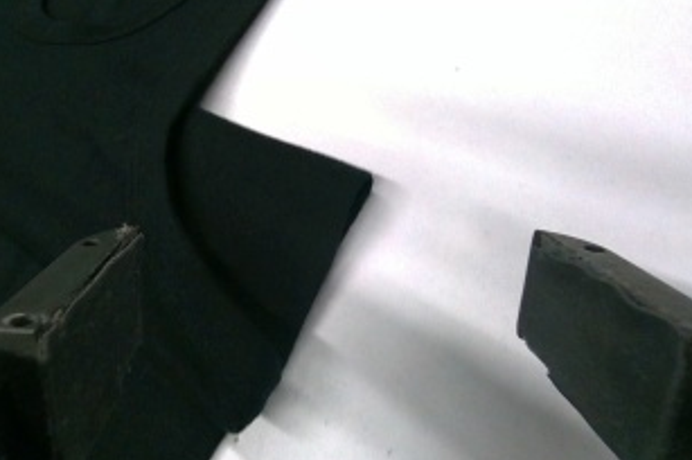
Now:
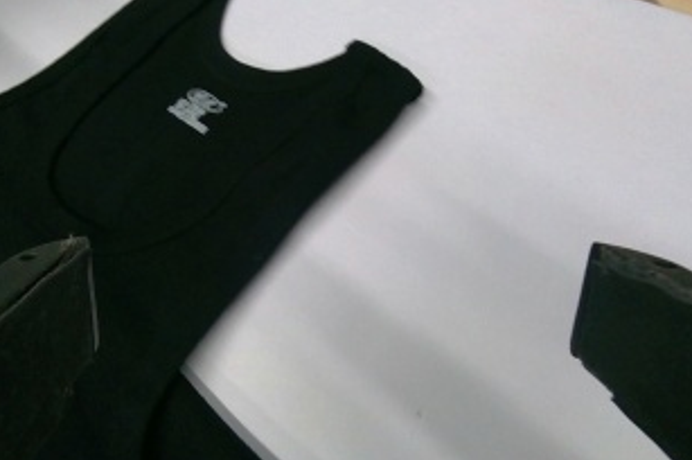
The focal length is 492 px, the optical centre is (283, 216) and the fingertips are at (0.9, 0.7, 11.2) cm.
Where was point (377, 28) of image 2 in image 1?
out of view
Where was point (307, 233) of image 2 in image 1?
out of view
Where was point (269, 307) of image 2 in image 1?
[275, 33]
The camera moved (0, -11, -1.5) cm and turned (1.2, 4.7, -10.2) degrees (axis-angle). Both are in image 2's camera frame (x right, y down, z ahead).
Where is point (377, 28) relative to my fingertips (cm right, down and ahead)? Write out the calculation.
Same point in image 1: out of view, so can't triangulate
Depth ≈ 28.1 cm
Right of the camera = (x − centre x) × depth ÷ focal length = (377 − 283) × 28.1 ÷ 492 = 5.4 cm
Down from the camera = (y − centre y) × depth ÷ focal length = (28 − 216) × 28.1 ÷ 492 = -10.7 cm
From the fingertips = (right, down, depth) − fingertips = (5.4, -10.7, 28.1) − (0.9, 0.7, 11.2) = (4.5, -11.4, 16.9) cm
Between the fingers? no
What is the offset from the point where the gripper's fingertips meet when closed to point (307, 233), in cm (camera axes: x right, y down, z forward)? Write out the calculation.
Same point in image 1: out of view, so can't triangulate
Depth ≈ 22.7 cm
Right of the camera = (x − centre x) × depth ÷ focal length = (307 − 283) × 22.7 ÷ 492 = 1.1 cm
Down from the camera = (y − centre y) × depth ÷ focal length = (233 − 216) × 22.7 ÷ 492 = 0.8 cm
From the fingertips = (right, down, depth) − fingertips = (1.1, 0.8, 22.7) − (0.9, 0.7, 11.2) = (0.2, 0.1, 11.5) cm
Between the fingers? no
